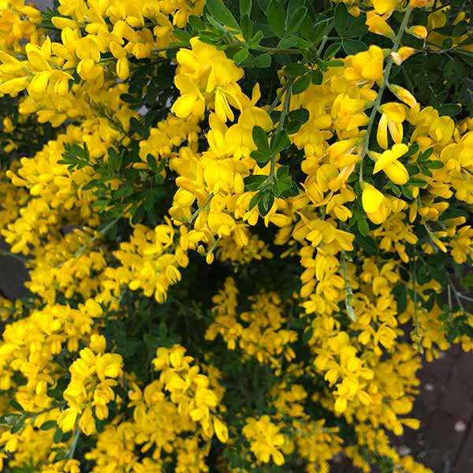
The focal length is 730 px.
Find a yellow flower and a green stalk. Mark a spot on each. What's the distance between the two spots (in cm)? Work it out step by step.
Yellow flower: pixel (390, 124), depth ≈ 25.0 cm
Green stalk: pixel (383, 87), depth ≈ 25.0 cm
Offset across the image ≈ 1.3 cm
Depth offset = 25.0 - 25.0 = 0.0 cm
Straight-line distance = √(offset across the image² + depth offset²) = √(1.3² + 0.0²) = 1.3 cm
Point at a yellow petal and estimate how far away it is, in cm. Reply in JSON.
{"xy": [370, 198], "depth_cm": 25.4}
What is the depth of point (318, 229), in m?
0.336
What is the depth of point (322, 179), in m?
0.277
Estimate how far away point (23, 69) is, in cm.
29.5
